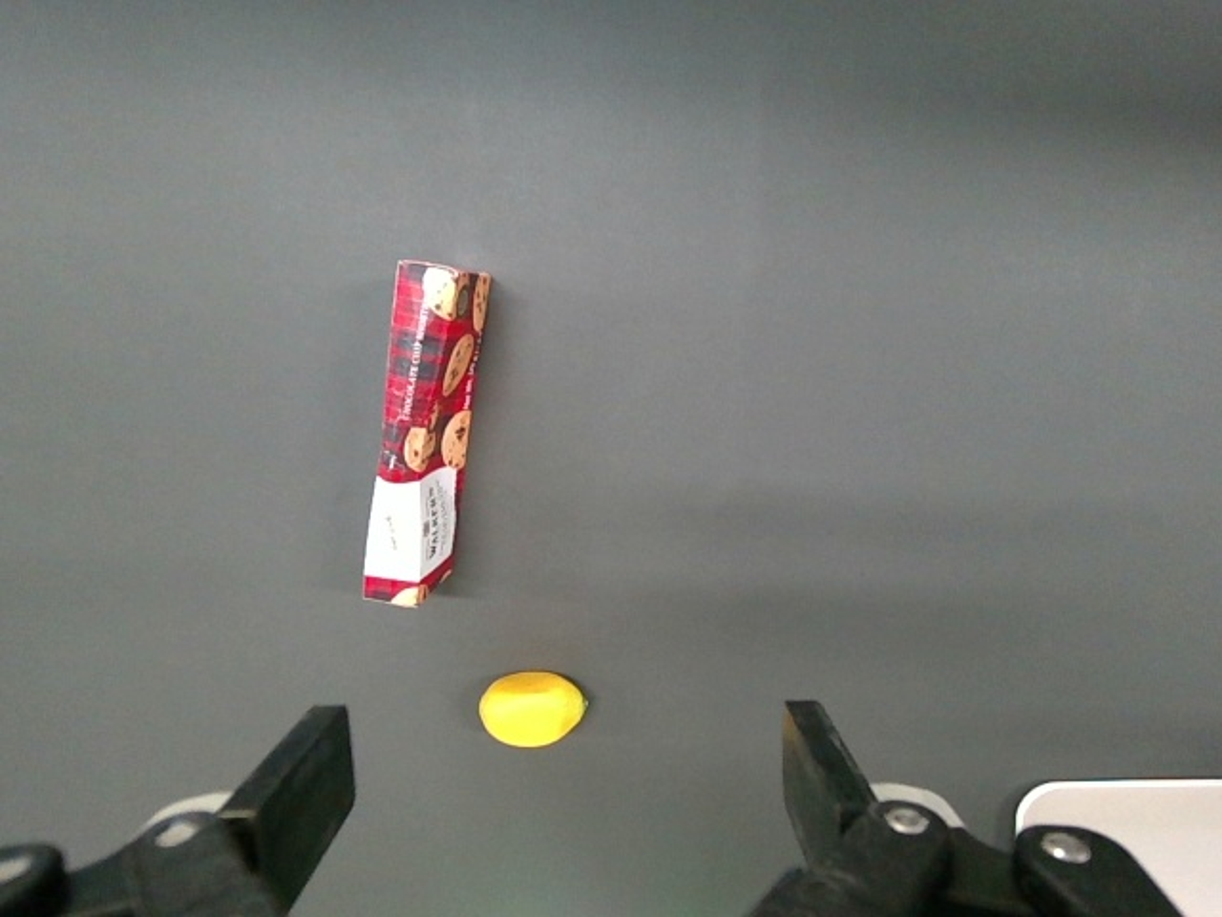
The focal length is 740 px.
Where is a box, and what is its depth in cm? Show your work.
Position in the image: (440, 310)
Opposite edges: (400, 604), (445, 265)
Span in the image = sqrt((445 - 400)^2 + (604 - 265)^2) = 342 px
Real span ≈ 22.6 cm
Distance from the camera = focal length * real span / span in the image = 740 * 22.6 / 342 = 48.9 cm
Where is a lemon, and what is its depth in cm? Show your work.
Position in the image: (527, 707)
Opposite edges: (480, 708), (585, 708)
Span in the image = 585 - 480 = 105 px
Real span ≈ 8.1 cm
Distance from the camera = focal length * real span / span in the image = 740 * 8.1 / 105 = 57.1 cm
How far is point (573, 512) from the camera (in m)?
0.577
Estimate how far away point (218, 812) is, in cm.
10.3
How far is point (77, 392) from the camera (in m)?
0.549
